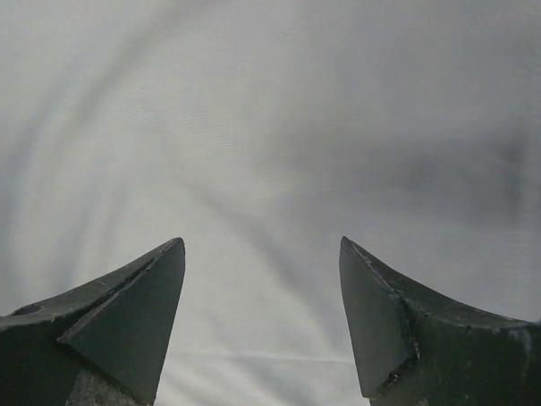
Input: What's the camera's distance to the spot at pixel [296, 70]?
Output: About 7.1 in from the camera.
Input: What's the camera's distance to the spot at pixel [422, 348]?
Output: About 2.5 in from the camera.
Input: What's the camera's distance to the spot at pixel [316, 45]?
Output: About 6.8 in from the camera.
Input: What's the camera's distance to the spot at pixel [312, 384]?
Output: About 9.6 in from the camera.
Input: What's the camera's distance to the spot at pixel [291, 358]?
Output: About 9.5 in from the camera.
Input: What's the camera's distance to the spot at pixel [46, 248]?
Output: About 10.7 in from the camera.
